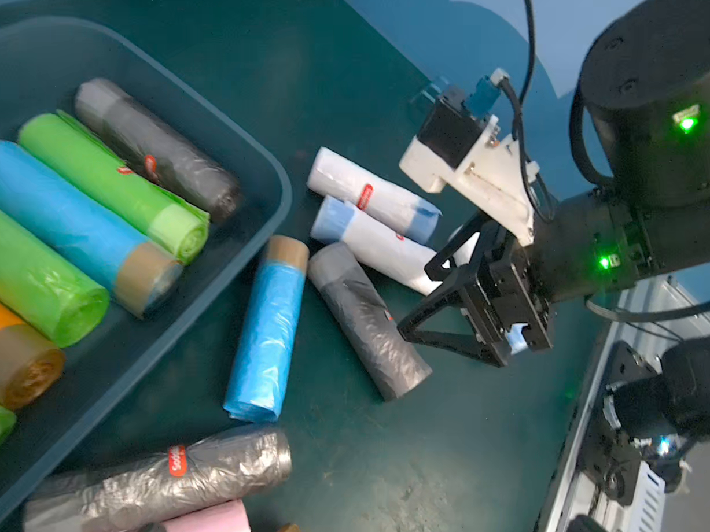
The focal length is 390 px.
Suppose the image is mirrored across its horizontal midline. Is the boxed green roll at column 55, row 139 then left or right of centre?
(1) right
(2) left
2
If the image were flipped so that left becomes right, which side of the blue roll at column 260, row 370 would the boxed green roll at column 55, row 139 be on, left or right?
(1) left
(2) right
2
